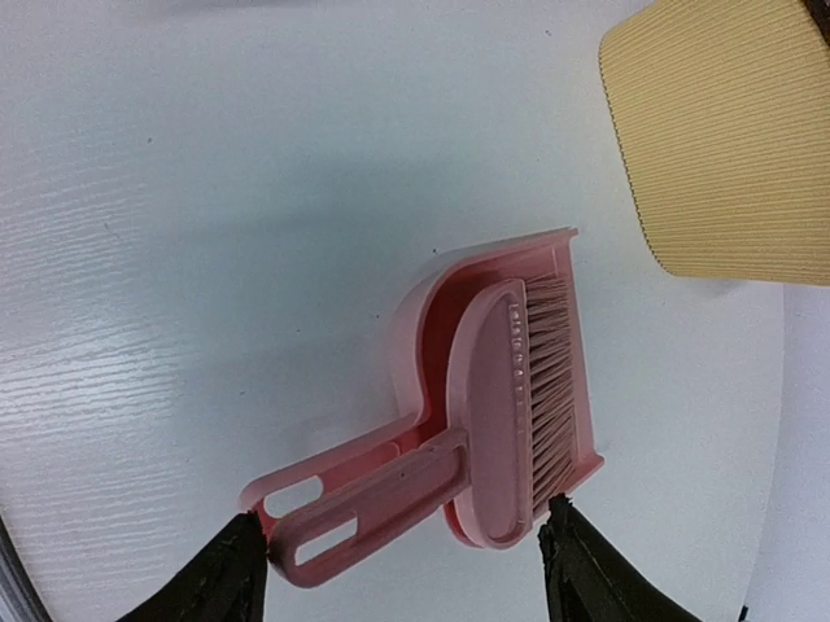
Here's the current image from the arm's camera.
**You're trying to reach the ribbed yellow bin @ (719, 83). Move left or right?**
Right, as far as I can tell.

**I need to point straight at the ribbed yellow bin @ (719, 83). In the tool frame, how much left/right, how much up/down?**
It's 17.1 cm right and 12.0 cm up.

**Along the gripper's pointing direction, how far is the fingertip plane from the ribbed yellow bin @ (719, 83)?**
Around 15.1 cm to go.

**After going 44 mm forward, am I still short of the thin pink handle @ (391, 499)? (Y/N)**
N.

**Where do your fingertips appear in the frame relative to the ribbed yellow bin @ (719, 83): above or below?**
The fingertips appear below the ribbed yellow bin @ (719, 83) in the frame.

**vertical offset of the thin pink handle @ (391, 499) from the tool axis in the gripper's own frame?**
It's 2.1 cm down in the gripper's frame.

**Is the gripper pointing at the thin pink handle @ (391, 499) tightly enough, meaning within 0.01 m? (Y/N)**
N.

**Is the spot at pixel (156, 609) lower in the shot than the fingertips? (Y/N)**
Y.

